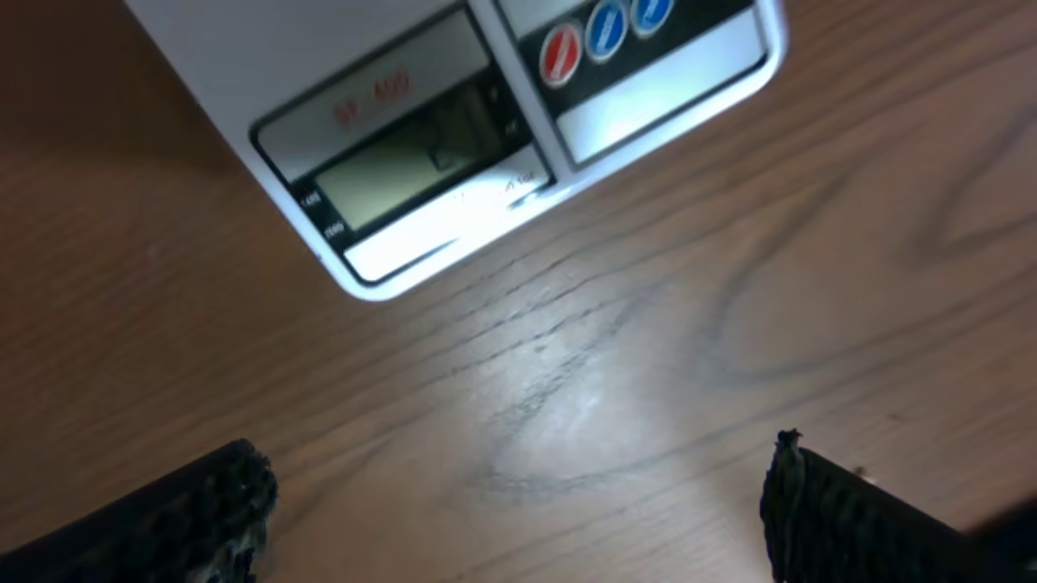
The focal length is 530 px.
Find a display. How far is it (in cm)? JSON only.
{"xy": [438, 146], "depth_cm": 14.8}
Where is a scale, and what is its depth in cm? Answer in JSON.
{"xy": [418, 115], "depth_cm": 14.3}
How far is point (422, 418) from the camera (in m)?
0.196
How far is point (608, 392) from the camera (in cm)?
20.3
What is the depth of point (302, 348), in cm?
18.1
